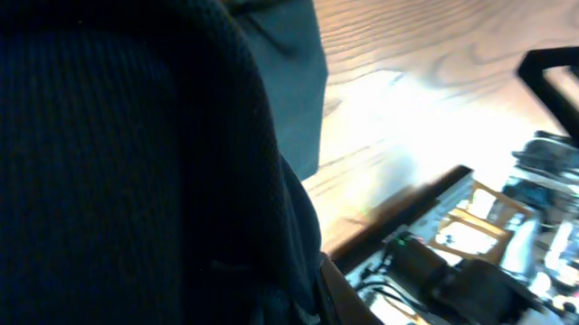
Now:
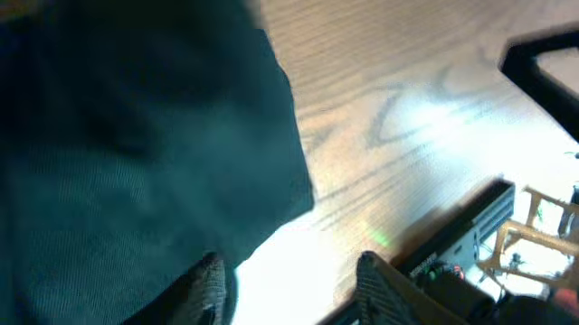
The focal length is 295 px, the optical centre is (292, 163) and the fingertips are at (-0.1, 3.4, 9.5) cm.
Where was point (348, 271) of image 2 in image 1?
[332, 234]
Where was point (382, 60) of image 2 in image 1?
[394, 43]
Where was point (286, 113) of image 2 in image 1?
[321, 83]
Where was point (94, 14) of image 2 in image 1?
out of view
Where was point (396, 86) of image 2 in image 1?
[400, 68]
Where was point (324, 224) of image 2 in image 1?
[319, 189]
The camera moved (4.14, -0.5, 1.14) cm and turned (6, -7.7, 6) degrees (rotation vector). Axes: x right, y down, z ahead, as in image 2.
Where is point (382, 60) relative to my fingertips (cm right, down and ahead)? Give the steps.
Same point in image 1: (394, 43)
Lens distortion: small
Without the rotation = (394, 43) rotated by (-6, 7.7, -6) degrees = (424, 60)
Shift in x = 424 - 382 = 42 px
Pixels from centre = 424 - 292 = 132 px
Depth = (focal length × move right - pixels from centre × move ahead) / shift = (295 × 4.14 - 132 × 1.14) / 42 = (1221.3 - 150.48) / 42 = 1070.82 / 42 = 25.5 cm
Right of the camera = (x - centre x) × depth / focal length = (382 - 292) × 25.5 / 295 = 7.8 cm
Down from the camera = (y - centre y) × depth / focal length = (60 - 163) × 25.5 / 295 = -8.9 cm
From the fingertips = (right, down, depth) - fingertips = (7.8, -8.9, 25.5) - (-0.1, 3.4, 9.5) = (7.9, -12.3, 16.0) cm
If I closed now, would that point be between the fingertips? no
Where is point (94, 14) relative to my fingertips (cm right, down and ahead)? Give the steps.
Same point in image 1: out of view, so can't triangulate
Depth ≈ 14.8 cm
Right of the camera ≈ -10.1 cm
Down from the camera ≈ -7.6 cm
From the fingertips = (right, down, depth) - fingertips = (-10.1, -7.6, 14.8) - (-0.1, 3.4, 9.5) = (-10.0, -11.0, 5.3) cm
If I closed now, would that point be between the fingertips? no
